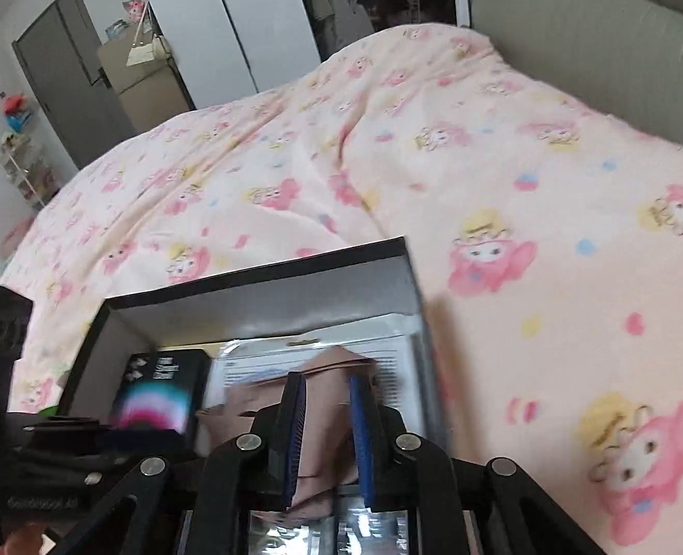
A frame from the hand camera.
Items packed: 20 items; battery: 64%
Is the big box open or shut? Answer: Open at the top
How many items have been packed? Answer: 20 items
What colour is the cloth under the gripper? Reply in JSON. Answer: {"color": "brown"}
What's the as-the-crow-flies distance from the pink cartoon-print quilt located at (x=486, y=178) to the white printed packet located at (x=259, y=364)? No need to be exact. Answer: 0.30 m
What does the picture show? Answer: A black gripper is over a box holding a brown cloth, a small dark box and a clear packet with printed paper, on a bed with a cartoon-print cover.
